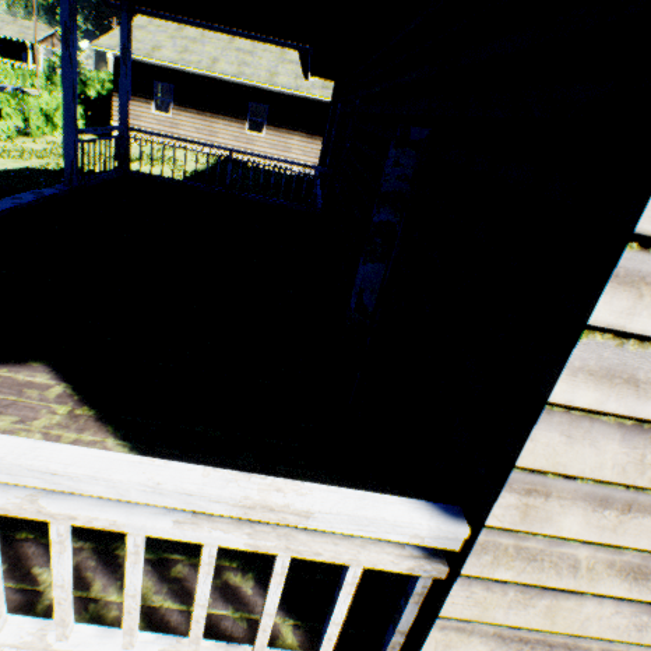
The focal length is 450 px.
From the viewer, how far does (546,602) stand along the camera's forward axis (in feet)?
5.31

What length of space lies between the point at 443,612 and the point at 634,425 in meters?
0.92

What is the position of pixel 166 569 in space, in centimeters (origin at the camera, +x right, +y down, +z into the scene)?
(-81, 123, 227)

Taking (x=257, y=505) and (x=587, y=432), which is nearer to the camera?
(x=587, y=432)

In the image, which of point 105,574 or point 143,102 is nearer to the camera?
point 105,574

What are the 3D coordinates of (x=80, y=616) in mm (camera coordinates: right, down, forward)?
(-1101, 1297, 1986)

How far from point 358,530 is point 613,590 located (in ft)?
2.95

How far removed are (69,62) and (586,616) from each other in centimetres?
934

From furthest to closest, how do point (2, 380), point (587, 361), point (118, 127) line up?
point (118, 127) → point (2, 380) → point (587, 361)

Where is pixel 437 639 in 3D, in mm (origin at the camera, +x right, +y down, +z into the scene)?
(405, 1145, 1695)

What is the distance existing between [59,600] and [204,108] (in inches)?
1003

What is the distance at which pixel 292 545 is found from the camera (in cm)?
155

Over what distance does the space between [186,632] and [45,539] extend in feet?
2.87

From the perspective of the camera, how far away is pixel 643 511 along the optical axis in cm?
144

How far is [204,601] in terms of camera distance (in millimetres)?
1693

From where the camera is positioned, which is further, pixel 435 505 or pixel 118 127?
pixel 118 127

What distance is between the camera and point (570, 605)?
5.34ft

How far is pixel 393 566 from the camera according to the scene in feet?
5.29

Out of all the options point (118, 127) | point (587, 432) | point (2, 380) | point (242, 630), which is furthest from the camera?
point (118, 127)

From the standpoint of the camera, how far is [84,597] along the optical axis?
2.06 meters

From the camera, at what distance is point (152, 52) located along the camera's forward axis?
70.7ft

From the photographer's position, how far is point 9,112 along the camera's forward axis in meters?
17.9

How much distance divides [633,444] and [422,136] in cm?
228
